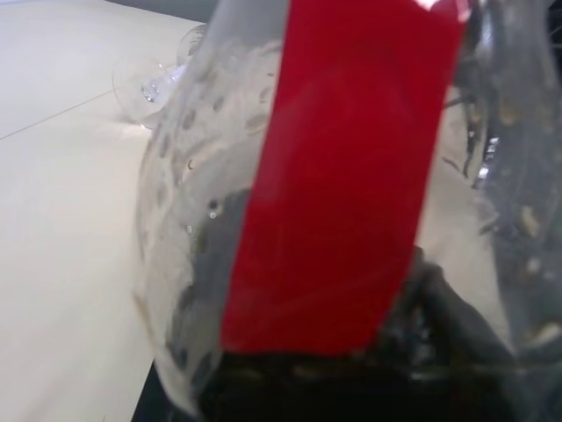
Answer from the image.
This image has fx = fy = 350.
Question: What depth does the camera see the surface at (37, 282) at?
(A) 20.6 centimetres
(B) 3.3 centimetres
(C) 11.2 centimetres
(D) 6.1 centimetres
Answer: (A)

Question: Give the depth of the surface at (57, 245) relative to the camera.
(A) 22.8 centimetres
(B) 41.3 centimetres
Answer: (A)

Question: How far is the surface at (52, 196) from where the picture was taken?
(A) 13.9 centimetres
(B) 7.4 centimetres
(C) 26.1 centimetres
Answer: (C)

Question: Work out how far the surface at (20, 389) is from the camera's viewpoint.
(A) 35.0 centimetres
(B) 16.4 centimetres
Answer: (B)

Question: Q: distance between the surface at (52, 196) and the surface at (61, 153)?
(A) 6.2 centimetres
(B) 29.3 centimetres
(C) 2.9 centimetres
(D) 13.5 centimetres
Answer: (A)

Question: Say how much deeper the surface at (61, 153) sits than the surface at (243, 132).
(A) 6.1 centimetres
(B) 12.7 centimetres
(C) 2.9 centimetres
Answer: (B)

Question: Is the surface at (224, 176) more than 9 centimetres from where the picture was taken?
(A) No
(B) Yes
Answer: (B)

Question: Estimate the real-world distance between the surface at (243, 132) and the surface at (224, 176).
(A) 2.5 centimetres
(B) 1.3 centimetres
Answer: (A)

